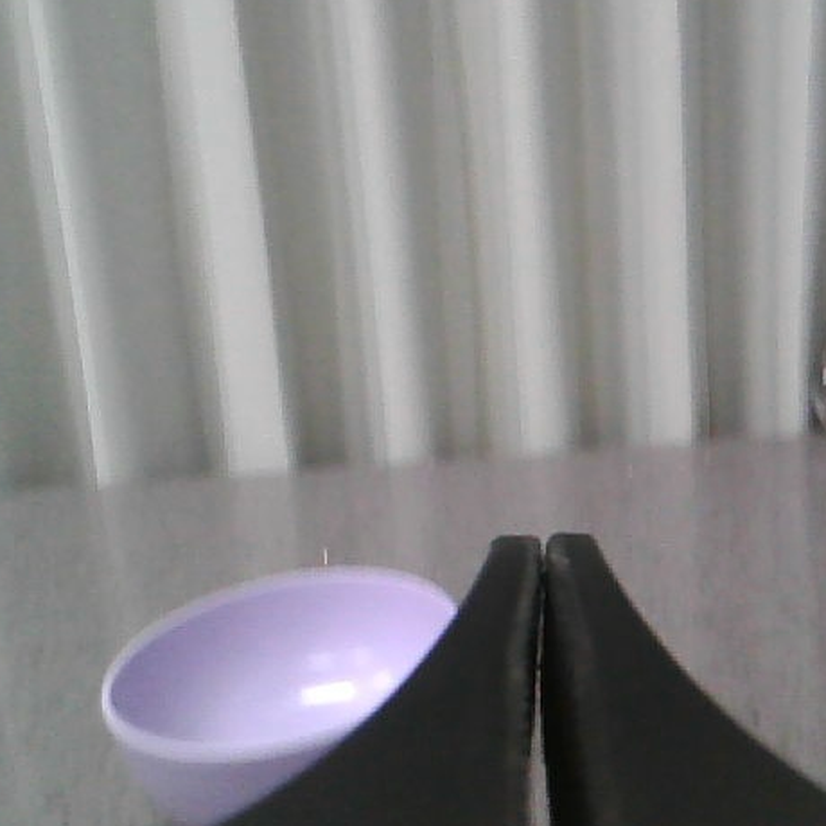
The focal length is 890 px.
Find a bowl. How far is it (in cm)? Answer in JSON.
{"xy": [236, 692], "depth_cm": 38.7}
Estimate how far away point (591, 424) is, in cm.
84.0
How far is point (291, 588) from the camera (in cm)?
40.9
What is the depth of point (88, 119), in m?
0.754
